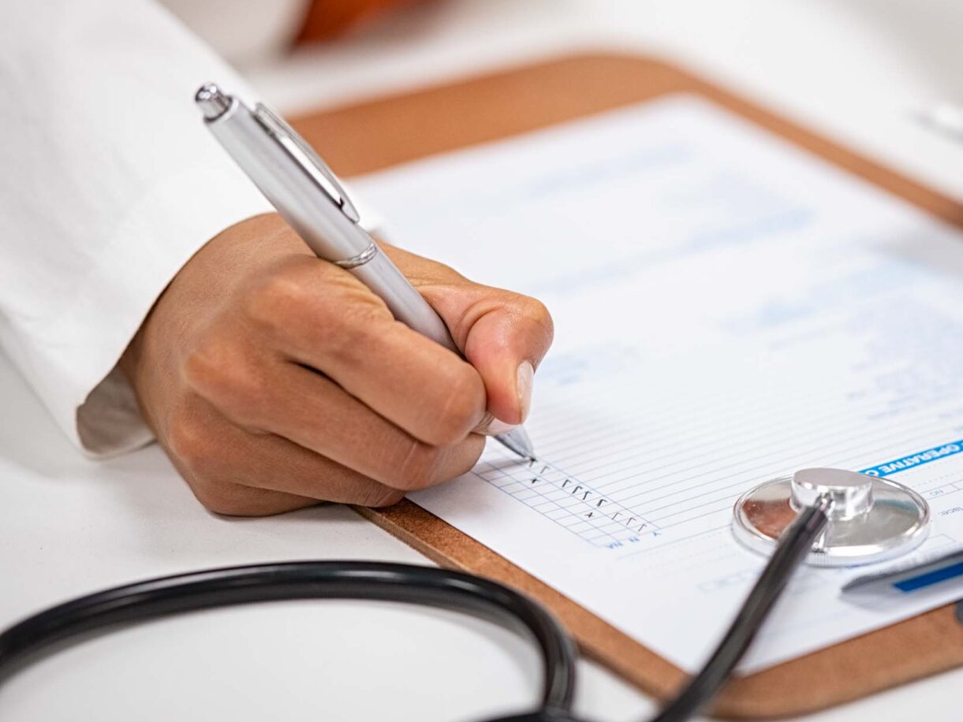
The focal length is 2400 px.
How long is the silver pen from one end to the other?
Around 4.6 in.
Compute the depth of the shirt cuff at (x=128, y=305) in camera coordinates.
Around 24.7 in.
